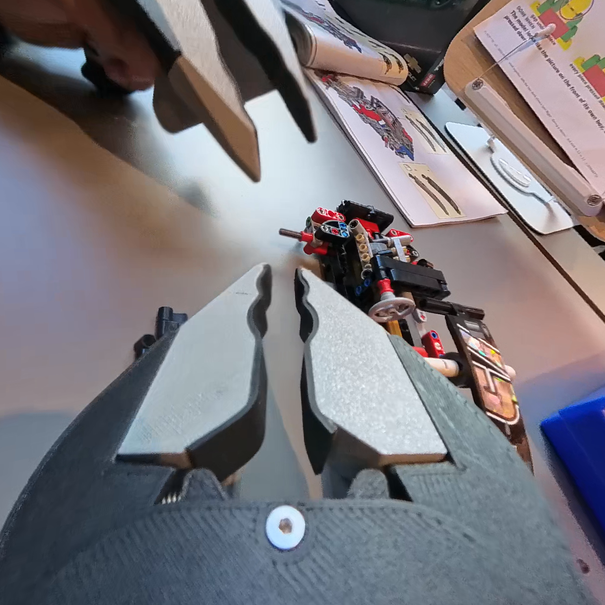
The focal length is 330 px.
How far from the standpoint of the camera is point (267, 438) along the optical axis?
160 mm

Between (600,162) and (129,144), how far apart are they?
1.578 feet

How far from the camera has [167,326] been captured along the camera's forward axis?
6.20 inches

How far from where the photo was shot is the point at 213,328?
9.6 cm

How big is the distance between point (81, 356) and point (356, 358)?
12.4cm

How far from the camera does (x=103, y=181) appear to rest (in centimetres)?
18.9

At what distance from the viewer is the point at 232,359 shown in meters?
0.085

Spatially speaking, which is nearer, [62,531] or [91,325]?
[62,531]

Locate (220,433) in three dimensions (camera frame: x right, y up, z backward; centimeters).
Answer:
(-1.7, -2.7, -6.6)

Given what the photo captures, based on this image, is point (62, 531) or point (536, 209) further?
point (536, 209)

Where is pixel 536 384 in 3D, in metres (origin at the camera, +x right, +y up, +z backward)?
(0.194, -0.069, -0.287)

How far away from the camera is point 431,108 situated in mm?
546

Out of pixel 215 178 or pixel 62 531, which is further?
pixel 215 178

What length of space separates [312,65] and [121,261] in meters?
0.355

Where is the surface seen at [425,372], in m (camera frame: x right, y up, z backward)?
(0.031, -0.018, -0.085)

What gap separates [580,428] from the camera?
0.226 metres

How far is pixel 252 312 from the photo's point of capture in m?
0.104

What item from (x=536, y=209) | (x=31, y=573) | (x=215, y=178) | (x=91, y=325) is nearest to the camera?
(x=31, y=573)

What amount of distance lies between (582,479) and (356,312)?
0.816 feet

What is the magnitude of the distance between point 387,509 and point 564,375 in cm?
34.7

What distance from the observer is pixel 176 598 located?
0.137ft

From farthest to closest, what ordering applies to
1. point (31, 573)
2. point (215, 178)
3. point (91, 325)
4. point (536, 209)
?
point (536, 209) > point (215, 178) > point (91, 325) > point (31, 573)

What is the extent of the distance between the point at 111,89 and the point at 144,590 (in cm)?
29.2
